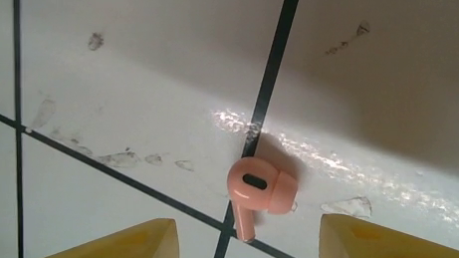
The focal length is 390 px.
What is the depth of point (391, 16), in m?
0.098
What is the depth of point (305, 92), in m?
0.113
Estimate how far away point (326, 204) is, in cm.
12.2
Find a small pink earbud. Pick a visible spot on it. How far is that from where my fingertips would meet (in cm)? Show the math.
Where the fingertips would meet: pixel (247, 237), depth ~ 9.3 cm
Small pink earbud: pixel (257, 186), depth ~ 11.8 cm
Ahead = object depth - fingertip depth = 11.8 - 9.3 = 2.5 cm
Right of the fingertips ~ 0.4 cm
Down from the fingertips ~ -0.6 cm
Straight-line distance = sqrt(ahead**2 + right**2 + down**2) = sqrt(2.5**2 + 0.4**2 + (-0.6)**2) = 2.6 cm
